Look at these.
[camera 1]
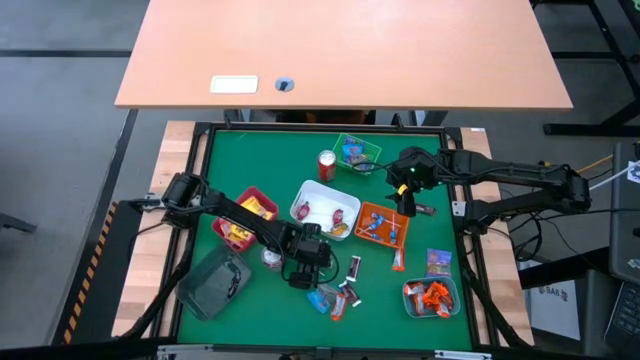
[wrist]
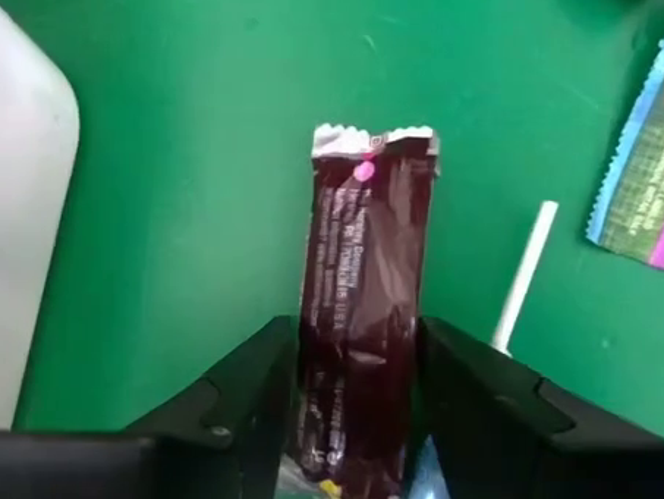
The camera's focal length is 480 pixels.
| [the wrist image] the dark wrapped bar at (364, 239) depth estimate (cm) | 10 |
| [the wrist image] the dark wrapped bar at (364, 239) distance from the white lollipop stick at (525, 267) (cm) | 4 |
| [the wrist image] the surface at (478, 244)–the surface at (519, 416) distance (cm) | 6 |
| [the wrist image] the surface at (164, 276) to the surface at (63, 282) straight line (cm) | 3 |
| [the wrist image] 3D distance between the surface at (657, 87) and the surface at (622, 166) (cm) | 2 |
